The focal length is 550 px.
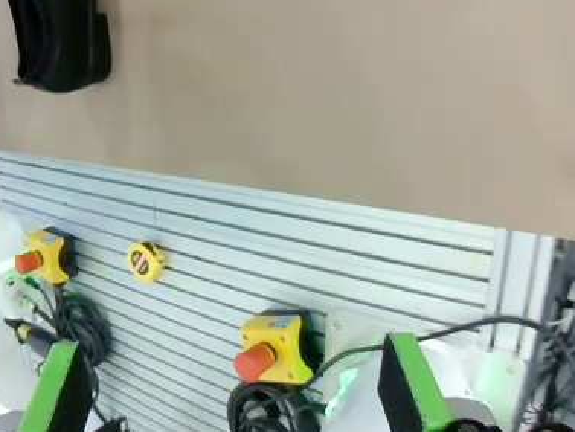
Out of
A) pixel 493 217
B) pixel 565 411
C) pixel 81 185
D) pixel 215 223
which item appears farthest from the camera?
pixel 565 411

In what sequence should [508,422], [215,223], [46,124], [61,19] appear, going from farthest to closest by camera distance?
[215,223]
[46,124]
[508,422]
[61,19]

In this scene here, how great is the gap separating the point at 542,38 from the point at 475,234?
0.820 ft

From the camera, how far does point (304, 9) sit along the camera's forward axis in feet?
1.395

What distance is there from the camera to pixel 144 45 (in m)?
0.527

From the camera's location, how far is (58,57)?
489 millimetres

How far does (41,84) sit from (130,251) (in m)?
0.365

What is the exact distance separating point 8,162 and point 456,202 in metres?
0.896

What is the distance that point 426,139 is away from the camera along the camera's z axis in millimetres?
408

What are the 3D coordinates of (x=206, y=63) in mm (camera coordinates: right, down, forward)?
(-73, -140, 493)

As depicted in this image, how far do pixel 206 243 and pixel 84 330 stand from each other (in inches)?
14.59

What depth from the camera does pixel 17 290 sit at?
0.971m

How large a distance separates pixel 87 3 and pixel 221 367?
0.554 m

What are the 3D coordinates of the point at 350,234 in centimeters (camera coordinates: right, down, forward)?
(7.1, 2.1, 62.5)

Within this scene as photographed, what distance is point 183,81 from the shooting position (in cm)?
51.4

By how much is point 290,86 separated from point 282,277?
1.006ft

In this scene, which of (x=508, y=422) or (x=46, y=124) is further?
(x=46, y=124)

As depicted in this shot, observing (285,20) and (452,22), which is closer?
(452,22)

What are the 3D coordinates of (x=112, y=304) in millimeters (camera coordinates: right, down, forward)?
(-302, 156, 924)

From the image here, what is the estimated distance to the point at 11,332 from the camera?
2112 mm

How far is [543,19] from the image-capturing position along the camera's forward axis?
1.095 ft

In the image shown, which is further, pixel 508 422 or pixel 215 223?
pixel 215 223

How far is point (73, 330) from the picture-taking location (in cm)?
97.3
